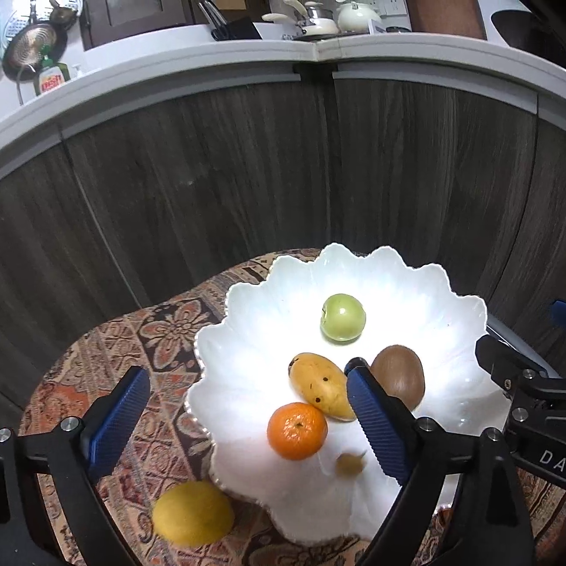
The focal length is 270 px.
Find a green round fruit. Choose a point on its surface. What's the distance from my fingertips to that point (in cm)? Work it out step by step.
Where the fingertips would meet: at (247, 365), depth ~ 13.1 cm
Green round fruit: at (341, 317), depth ~ 24.7 cm
Forward = object depth - fingertip depth = 24.7 - 13.1 = 11.6 cm
Right of the fingertips ~ 9.0 cm
Down from the fingertips ~ -1.4 cm
Distance = sqrt(forward**2 + right**2 + down**2) = sqrt(11.6**2 + 9.0**2 + (-1.4)**2) = 14.7 cm
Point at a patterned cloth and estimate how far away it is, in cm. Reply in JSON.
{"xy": [147, 331], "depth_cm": 33.5}
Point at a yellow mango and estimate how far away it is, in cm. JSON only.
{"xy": [319, 384], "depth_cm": 19.5}
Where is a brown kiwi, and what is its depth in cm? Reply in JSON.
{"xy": [399, 375], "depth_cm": 17.8}
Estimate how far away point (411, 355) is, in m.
0.185
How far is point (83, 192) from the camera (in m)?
0.307
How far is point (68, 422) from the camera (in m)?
0.064
